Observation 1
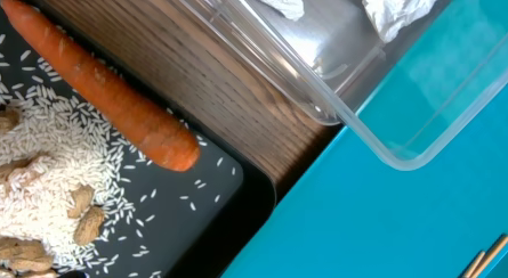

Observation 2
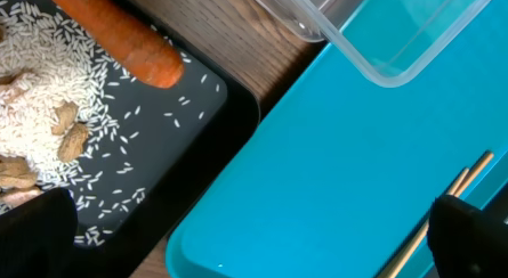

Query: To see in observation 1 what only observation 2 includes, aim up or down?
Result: Down
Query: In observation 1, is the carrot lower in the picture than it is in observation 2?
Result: Yes
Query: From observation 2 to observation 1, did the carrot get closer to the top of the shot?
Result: No
